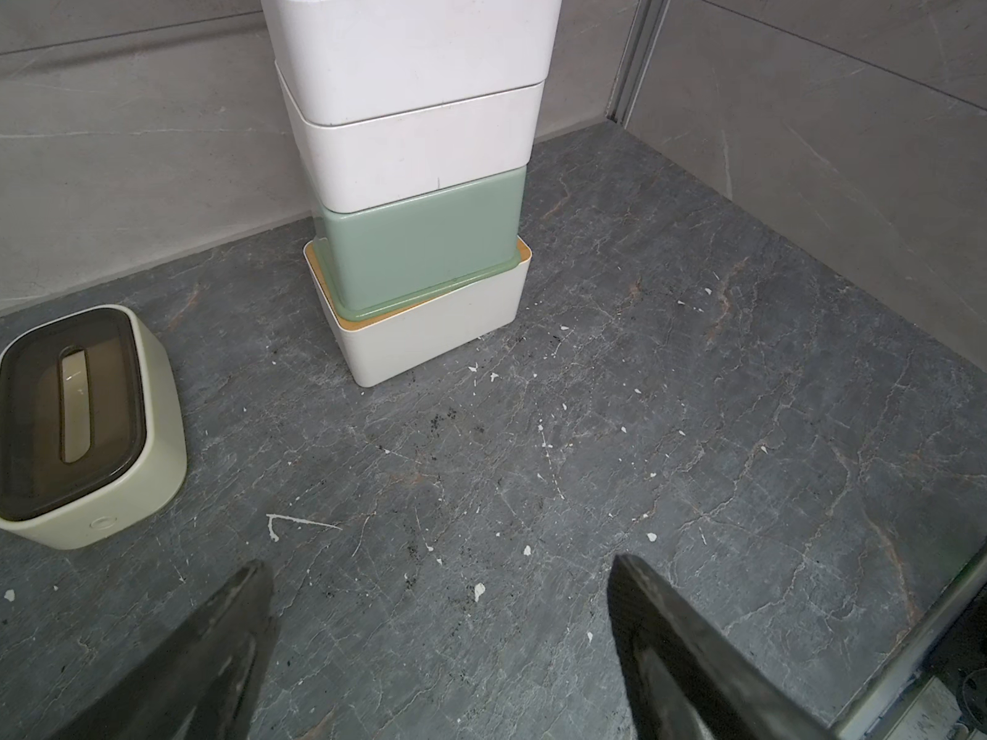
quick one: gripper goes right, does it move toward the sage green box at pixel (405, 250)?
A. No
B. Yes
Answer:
A
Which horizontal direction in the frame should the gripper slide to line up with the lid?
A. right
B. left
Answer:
B
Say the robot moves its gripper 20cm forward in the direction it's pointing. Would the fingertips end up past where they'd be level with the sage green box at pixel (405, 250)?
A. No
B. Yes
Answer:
A
